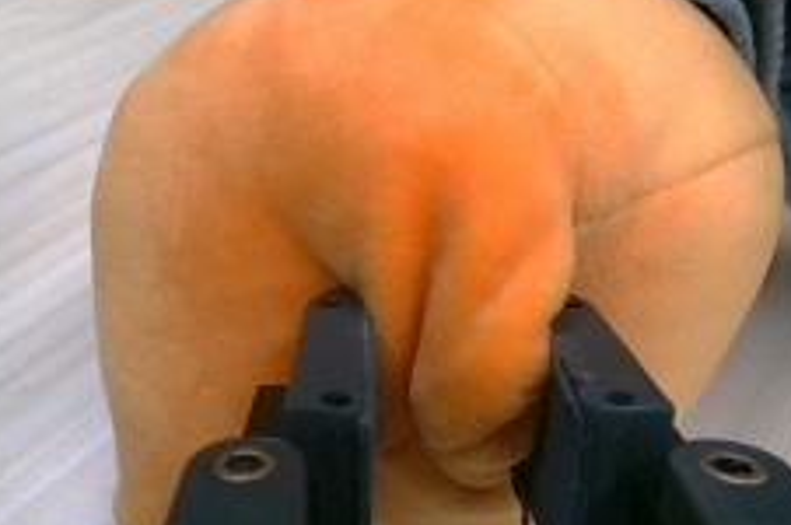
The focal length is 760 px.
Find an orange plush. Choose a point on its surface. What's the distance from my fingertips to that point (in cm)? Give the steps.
Where the fingertips would meet: at (443, 362), depth ≈ 11.4 cm
Orange plush: at (453, 127), depth ≈ 8.7 cm
Ahead = object depth − fingertip depth = 8.7 − 11.4 = -2.7 cm
Right of the fingertips ≈ -0.1 cm
Down from the fingertips ≈ -2.8 cm
Straight-line distance = √(ahead² + right² + down²) = √((-2.7)² + (-0.1)² + (-2.8)²) = 3.9 cm
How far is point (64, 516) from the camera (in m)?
0.158
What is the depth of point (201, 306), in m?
0.107
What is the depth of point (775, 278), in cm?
23.5
